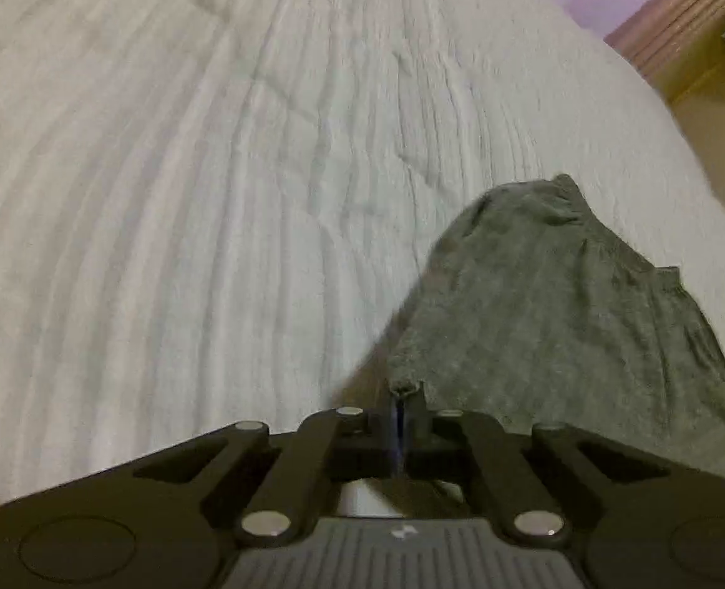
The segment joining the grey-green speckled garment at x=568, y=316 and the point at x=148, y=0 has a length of 0.404 m.
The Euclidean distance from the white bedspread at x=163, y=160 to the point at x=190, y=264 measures 0.065 m.
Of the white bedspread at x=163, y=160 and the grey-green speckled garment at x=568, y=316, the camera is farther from the grey-green speckled garment.
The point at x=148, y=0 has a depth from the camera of 0.269 m.
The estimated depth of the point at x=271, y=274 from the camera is 0.221 m.
